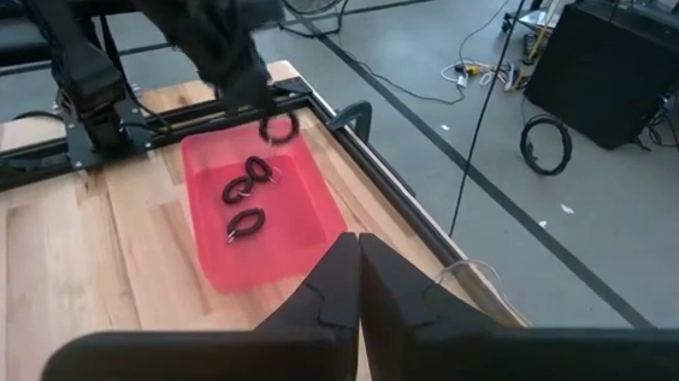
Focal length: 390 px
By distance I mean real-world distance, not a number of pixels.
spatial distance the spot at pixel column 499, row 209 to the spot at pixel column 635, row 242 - 0.57 m.
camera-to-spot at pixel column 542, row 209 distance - 1.82 m.
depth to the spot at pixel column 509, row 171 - 1.98 m.
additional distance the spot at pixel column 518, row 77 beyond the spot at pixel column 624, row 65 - 0.57 m.
